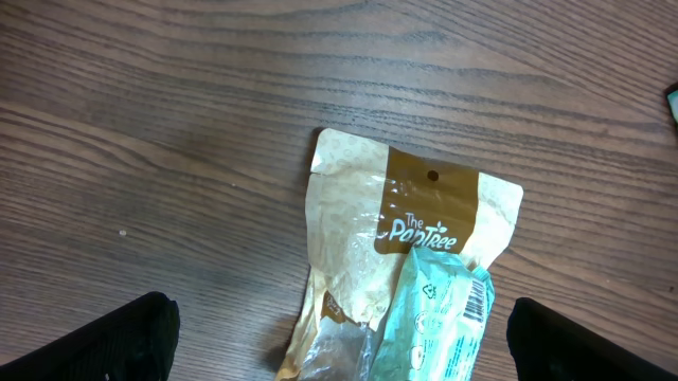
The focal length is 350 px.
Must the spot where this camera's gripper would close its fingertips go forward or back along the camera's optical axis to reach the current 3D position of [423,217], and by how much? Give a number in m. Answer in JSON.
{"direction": "forward", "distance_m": 0.111}

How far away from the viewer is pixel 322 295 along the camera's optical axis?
22.5 cm

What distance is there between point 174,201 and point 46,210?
75mm

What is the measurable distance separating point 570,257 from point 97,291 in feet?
1.115

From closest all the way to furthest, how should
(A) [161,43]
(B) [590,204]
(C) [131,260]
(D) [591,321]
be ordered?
(A) [161,43] → (C) [131,260] → (B) [590,204] → (D) [591,321]

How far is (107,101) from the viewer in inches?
7.83

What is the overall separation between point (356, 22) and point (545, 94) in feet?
0.452

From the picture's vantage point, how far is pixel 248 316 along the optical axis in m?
0.240

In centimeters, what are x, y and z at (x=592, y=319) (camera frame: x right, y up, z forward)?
(20.8, -10.5, 28.1)

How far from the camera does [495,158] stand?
23.9 cm

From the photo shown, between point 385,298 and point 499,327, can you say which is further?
point 499,327

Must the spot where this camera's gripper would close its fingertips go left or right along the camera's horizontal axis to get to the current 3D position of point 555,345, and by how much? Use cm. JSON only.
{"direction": "right", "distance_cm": 4.9}

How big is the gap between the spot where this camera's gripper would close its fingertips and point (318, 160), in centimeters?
11.8

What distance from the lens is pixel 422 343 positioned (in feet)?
0.640

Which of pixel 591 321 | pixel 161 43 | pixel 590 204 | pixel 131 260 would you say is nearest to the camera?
pixel 161 43

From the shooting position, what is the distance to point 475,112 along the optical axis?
230 mm

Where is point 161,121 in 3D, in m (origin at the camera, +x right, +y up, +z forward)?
(-0.107, 0.042, 0.205)

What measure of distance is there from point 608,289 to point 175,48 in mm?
362

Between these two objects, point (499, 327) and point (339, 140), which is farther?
point (499, 327)

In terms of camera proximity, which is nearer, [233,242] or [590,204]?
[233,242]

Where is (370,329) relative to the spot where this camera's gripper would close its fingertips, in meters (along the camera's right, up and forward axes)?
(0.019, -0.051, 0.116)

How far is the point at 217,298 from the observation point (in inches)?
9.20

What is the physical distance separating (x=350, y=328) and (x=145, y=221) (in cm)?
14.6

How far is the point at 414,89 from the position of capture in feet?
0.726

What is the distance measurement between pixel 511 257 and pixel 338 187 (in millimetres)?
151

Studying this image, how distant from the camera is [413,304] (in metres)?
0.194

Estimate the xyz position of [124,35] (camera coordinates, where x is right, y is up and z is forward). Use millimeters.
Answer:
(-122, 89, 193)
